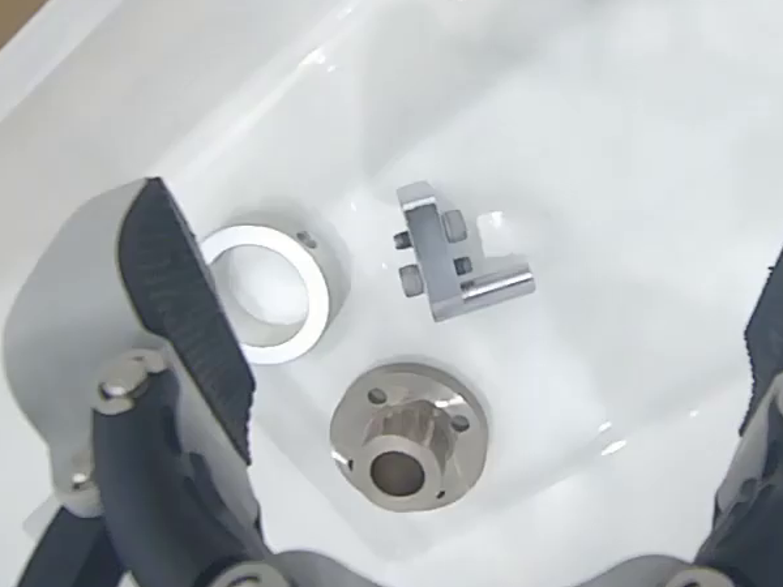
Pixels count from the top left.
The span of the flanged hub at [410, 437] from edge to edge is 5.3 cm.
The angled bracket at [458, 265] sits 18.9 cm from the camera.
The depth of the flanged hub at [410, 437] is 20.4 cm.
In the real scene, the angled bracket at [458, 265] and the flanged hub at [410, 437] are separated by 6.2 cm, point to point.
